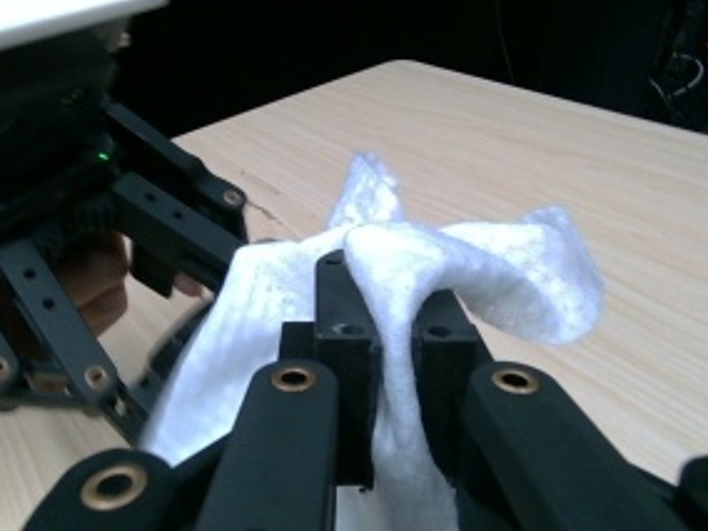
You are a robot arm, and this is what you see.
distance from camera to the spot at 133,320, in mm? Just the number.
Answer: 320
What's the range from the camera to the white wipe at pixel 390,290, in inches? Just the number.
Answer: 3.4
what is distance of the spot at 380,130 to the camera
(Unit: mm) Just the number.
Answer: 521
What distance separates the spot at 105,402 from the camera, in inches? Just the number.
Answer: 5.1
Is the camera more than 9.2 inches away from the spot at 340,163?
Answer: yep
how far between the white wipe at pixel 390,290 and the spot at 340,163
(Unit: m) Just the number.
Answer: 0.396
